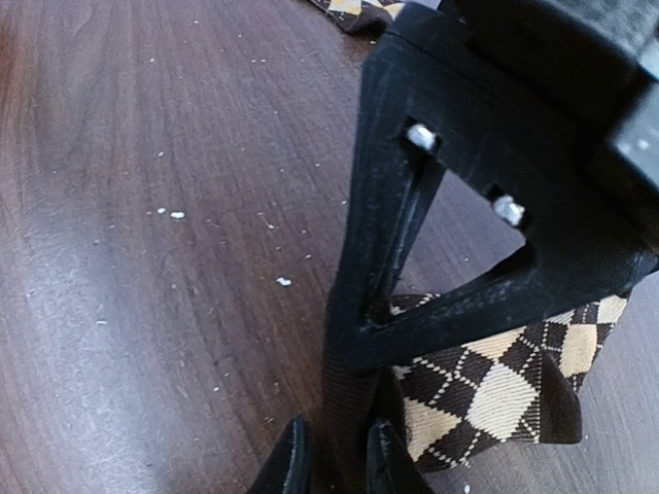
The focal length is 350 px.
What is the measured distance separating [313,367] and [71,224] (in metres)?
0.111

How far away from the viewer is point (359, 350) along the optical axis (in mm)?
91

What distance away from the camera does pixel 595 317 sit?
0.614 feet

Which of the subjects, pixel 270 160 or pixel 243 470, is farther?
pixel 270 160

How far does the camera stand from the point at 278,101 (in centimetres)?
17.2

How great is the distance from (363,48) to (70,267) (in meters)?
0.222

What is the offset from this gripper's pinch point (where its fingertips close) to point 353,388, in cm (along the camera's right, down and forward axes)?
(0.4, -1.1, 0.8)

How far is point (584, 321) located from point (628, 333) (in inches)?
3.08

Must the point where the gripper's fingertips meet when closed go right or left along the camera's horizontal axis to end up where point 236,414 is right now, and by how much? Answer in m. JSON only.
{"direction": "left", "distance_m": 0.035}

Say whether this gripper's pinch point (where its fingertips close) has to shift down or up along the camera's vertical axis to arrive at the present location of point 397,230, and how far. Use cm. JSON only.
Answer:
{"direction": "up", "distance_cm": 5.8}

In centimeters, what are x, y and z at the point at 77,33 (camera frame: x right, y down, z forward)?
(-16.1, -13.2, 14.9)

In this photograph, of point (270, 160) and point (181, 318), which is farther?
point (270, 160)

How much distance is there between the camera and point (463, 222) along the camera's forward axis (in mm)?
179

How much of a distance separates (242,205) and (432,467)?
0.133m

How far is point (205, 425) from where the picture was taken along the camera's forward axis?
0.102 meters

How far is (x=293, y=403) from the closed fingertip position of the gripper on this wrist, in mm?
28

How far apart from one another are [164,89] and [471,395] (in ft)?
0.672

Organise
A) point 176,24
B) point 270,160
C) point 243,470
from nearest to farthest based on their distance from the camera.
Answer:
1. point 243,470
2. point 270,160
3. point 176,24

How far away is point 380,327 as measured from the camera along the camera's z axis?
8.6 cm

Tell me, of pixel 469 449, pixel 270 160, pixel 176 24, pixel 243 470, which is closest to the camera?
pixel 243 470

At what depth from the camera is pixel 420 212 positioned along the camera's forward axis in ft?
0.291

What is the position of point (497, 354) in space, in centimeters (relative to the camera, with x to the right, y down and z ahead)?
(7.5, 5.0, 14.4)

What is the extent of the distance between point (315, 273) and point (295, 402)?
51 mm

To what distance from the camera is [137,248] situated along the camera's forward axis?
11.8cm

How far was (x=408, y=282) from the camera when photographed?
152 mm

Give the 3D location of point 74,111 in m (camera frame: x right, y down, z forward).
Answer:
(-0.128, -0.065, 0.130)
